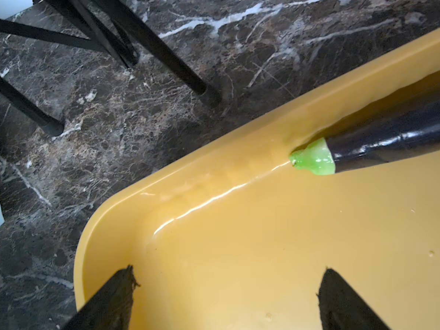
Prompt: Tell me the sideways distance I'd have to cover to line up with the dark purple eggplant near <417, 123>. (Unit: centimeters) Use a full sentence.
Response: With respect to the gripper tips, the lateral displacement of the dark purple eggplant near <417, 123> is 13.6 centimeters to the right.

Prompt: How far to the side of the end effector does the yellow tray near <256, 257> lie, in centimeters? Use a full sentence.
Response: The arm's lateral step to align the jaws with the yellow tray near <256, 257> is 2.8 centimeters to the right.

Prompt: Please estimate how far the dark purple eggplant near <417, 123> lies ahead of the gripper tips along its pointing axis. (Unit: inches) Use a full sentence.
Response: To be level with the dark purple eggplant near <417, 123>, the gripper must still advance 4.0 inches.

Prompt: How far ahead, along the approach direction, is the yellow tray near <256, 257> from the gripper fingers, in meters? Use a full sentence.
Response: Along the tool axis, the yellow tray near <256, 257> sits beyond the tool tip by 0.090 meters.

